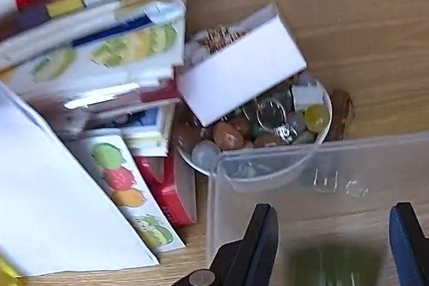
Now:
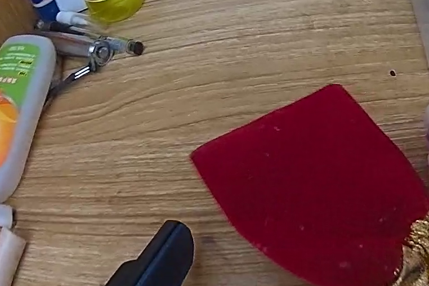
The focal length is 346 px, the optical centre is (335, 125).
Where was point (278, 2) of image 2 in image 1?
out of view
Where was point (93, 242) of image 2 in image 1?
out of view
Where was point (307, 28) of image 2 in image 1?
out of view
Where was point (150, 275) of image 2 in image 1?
on the gripper
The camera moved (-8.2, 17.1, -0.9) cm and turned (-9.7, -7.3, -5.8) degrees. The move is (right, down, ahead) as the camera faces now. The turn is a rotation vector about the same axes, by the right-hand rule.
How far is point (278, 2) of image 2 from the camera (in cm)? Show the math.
Same point in image 1: out of view, so can't triangulate
Estimated depth ~ 20.6 cm
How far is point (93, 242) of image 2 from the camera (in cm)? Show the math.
Same point in image 1: out of view, so can't triangulate
Estimated depth ~ 11.7 cm
